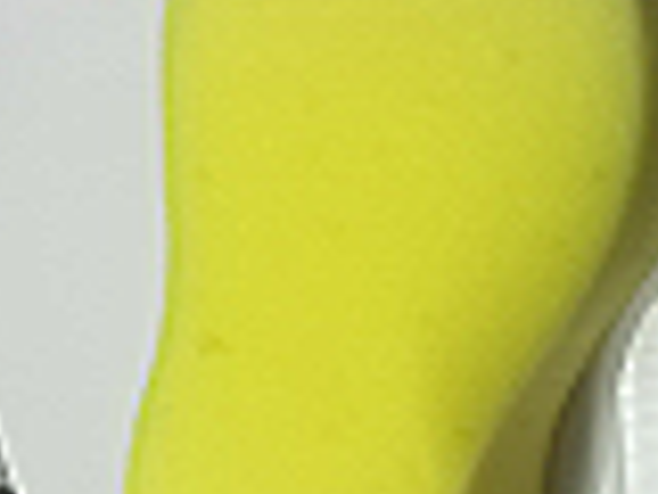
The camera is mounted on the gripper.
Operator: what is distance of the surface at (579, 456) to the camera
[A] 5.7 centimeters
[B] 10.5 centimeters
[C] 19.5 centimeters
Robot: C
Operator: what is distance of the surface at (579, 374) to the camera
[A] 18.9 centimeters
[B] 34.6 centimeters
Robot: A
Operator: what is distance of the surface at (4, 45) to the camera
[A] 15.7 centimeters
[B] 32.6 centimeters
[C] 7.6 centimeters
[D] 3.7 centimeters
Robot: B
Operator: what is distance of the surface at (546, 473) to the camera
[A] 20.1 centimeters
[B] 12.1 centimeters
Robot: A
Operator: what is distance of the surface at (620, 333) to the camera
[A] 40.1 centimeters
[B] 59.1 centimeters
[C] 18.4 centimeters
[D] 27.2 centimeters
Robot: C
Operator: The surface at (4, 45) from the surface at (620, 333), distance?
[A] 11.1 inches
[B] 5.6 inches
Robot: A
